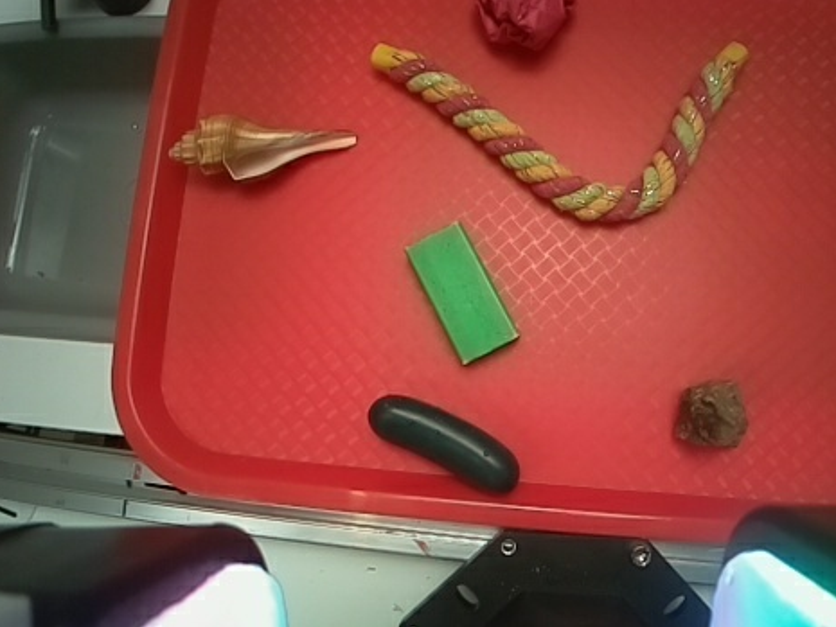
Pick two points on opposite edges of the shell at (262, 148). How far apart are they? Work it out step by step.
Actual size ≈ 2.4 cm
Opposite edges: (258, 178), (265, 128)
Size in pixels = √((265 − 258)² + (178 − 128)²) = 50 px
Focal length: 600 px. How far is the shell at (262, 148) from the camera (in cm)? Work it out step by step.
Depth = focal length × actual size / size in pixels = 600 × 2.4 / 50 = 28.8 cm
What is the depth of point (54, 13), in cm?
33.1
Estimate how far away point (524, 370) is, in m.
0.29
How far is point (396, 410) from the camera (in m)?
0.27
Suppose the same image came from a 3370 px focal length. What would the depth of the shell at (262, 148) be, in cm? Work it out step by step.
Depth = focal length × actual size / size in pixels = 3370 × 2.4 / 50 = 161.8 cm
